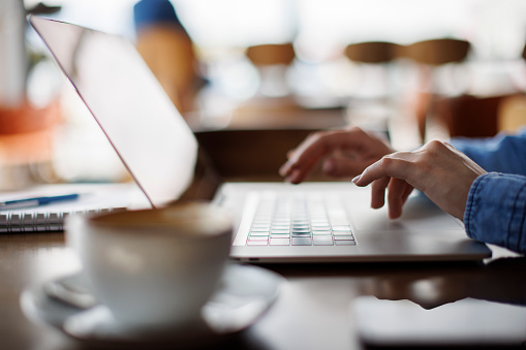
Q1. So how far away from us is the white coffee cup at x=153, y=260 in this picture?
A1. Somewhere near 0.433 m.

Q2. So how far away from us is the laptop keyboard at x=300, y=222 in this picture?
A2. Somewhere near 0.665 m.

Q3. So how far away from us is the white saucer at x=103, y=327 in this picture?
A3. Somewhere near 0.446 m.

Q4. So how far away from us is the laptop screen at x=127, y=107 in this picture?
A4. Somewhere near 0.710 m.

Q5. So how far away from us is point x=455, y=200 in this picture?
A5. Somewhere near 0.624 m.

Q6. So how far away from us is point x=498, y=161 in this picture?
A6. Somewhere near 0.874 m.

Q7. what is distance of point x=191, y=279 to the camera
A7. The camera is 0.439 m from point x=191, y=279.

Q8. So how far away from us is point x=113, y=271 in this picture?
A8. 0.436 m.

